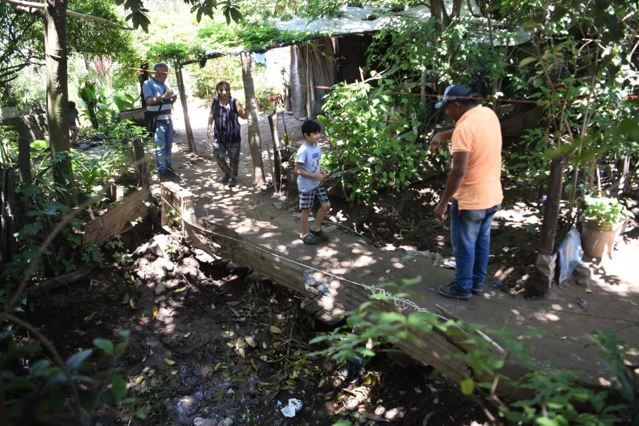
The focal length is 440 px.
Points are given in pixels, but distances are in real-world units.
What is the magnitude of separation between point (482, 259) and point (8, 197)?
14.7ft

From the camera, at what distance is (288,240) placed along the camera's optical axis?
5.29 m

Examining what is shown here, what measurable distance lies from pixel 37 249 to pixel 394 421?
3.65 metres

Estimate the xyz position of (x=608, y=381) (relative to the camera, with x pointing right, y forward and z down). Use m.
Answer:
(1.90, 2.92, 1.11)

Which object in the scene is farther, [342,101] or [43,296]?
[342,101]

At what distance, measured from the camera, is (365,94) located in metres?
5.48

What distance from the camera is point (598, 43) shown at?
14.4ft

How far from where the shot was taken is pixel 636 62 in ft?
19.1

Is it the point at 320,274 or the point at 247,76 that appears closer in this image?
the point at 320,274

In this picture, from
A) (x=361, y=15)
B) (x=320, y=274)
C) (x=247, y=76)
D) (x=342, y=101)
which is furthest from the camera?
(x=361, y=15)

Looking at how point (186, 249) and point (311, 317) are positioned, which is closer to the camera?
point (311, 317)

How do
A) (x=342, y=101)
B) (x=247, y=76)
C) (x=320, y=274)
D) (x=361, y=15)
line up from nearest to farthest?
1. (x=320, y=274)
2. (x=342, y=101)
3. (x=247, y=76)
4. (x=361, y=15)

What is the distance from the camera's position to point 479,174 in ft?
11.6

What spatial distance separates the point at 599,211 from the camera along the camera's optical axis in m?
4.36

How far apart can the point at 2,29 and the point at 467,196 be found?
9.82 m

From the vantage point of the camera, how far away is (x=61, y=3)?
13.8 feet

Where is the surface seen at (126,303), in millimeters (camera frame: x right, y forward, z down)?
(-2173, 4996, 1014)

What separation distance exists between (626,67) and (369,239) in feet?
10.7

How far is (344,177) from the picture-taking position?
233 inches

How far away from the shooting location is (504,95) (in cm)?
784

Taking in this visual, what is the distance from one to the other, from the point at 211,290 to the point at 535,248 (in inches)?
151

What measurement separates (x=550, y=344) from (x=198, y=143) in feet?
29.7

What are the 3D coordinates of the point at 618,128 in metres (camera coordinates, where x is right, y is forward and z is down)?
(0.70, 1.04, -0.20)
